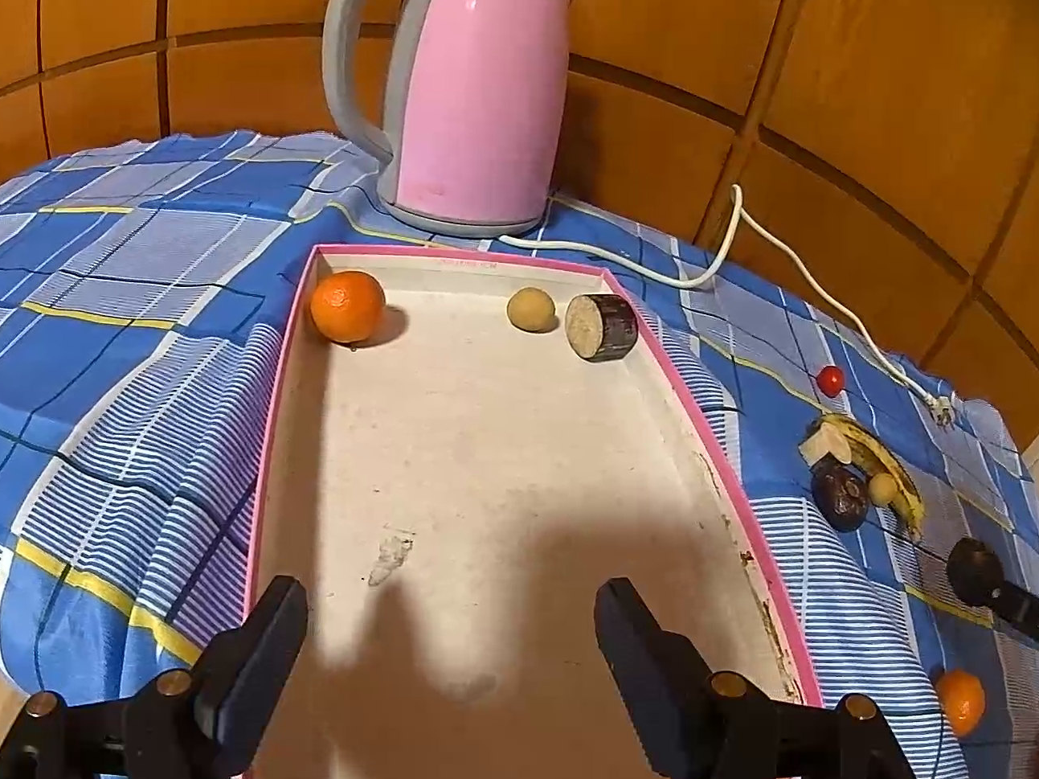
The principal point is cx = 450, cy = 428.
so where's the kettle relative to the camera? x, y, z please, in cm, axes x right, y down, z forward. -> (2.0, -25.0, 27.0)
